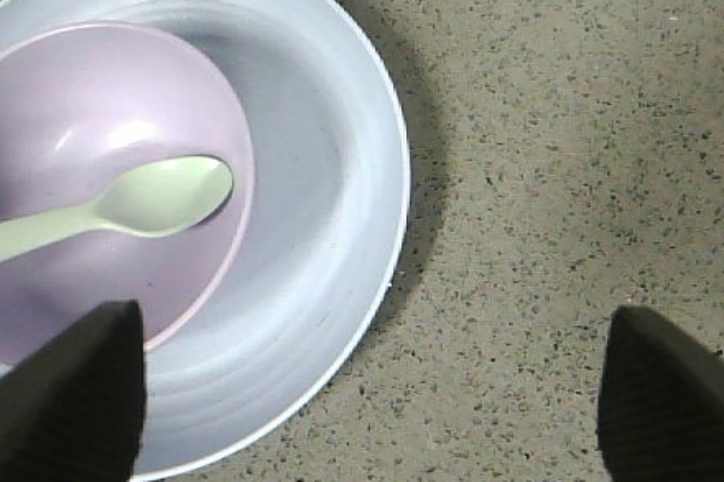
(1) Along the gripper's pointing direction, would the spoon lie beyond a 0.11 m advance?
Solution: yes
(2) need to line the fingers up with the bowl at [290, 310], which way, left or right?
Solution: left
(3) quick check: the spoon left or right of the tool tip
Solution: left
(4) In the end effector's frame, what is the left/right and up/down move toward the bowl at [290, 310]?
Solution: left by 0.036 m; down by 0.105 m
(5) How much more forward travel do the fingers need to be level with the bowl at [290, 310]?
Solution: 0.181 m
